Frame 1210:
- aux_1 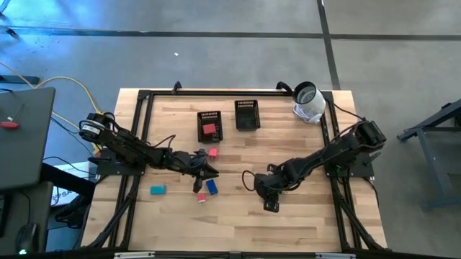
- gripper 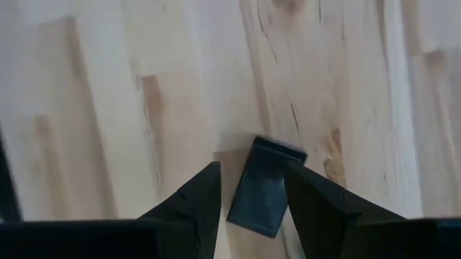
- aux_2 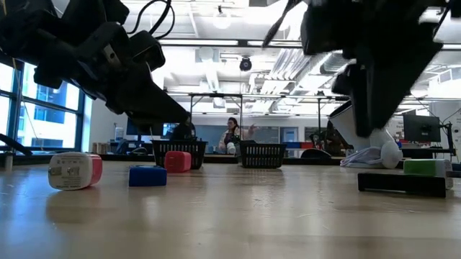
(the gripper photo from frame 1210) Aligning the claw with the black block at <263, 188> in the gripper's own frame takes 8 mm to the right and 34 mm down.
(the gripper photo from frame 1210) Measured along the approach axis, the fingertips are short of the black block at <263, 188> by 34 mm.
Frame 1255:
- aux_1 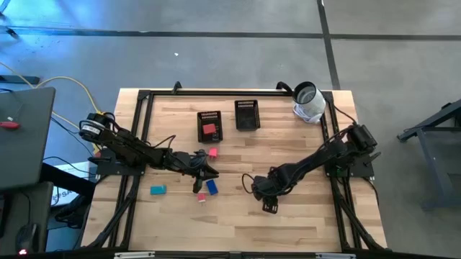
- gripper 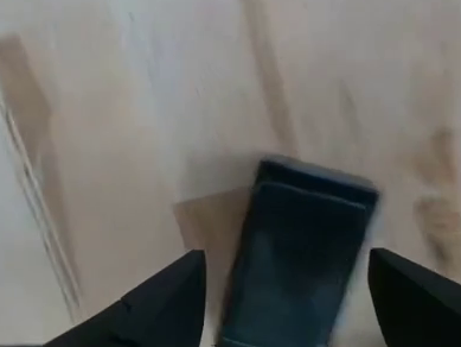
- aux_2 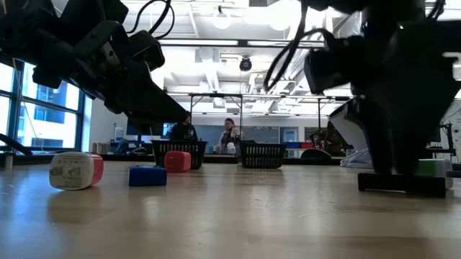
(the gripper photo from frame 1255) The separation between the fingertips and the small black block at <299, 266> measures 2 mm.
